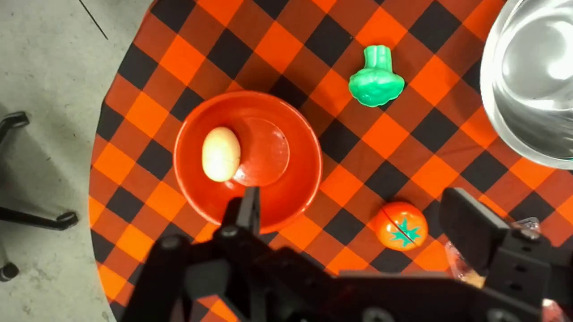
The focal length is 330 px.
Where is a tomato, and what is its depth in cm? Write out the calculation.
Position in the image: (402, 226)
Endpoints: (376, 234), (425, 218)
Size in the image = √((425 - 376)² + (234 - 218)²) = 52 px
True size ≈ 5.7 cm
Distance = focal length × true size / size in the image = 330 × 5.7 / 52 = 36.2 cm
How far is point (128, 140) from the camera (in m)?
0.41
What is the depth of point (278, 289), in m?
0.09
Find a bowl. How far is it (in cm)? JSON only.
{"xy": [291, 157], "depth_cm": 39.6}
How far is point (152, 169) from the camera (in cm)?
41.7
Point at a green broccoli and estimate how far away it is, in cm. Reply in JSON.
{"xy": [377, 82], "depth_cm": 32.2}
